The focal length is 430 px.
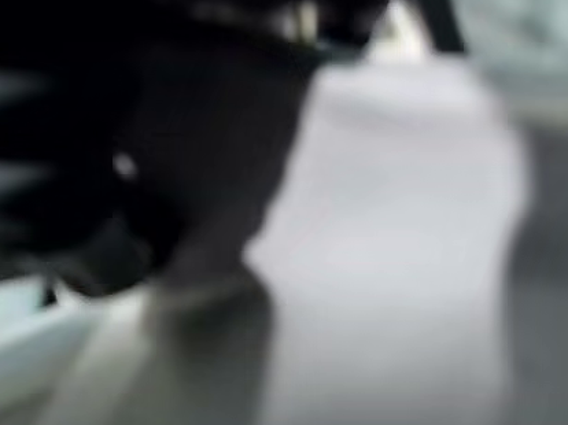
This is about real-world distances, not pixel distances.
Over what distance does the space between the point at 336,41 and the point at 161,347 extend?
0.100 meters

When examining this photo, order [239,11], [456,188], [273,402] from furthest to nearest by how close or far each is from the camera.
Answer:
[456,188], [273,402], [239,11]

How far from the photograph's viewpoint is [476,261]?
131 millimetres

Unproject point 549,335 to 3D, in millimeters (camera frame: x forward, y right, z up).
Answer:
(115, 64, -30)

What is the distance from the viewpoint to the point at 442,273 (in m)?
0.130

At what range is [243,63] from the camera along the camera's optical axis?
8.8 cm

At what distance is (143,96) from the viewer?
0.082 m

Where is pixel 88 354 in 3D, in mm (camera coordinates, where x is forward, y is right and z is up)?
(128, -61, -45)

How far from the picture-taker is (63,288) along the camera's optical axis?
3.53 inches

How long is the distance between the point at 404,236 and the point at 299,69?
0.217ft

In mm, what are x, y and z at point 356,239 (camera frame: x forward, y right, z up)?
(142, 22, -9)

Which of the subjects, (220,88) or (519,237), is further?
(519,237)

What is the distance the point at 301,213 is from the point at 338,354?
5.1cm

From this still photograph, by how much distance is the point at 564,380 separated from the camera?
0.352 ft

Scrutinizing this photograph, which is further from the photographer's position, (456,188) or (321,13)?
(456,188)

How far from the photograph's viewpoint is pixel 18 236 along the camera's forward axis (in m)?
0.070

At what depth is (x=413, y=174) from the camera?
15.5 cm

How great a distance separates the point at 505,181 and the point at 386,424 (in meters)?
0.086

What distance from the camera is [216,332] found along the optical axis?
0.422 ft

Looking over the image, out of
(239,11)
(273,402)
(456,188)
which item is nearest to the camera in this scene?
(239,11)

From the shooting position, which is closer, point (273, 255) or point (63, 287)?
point (63, 287)
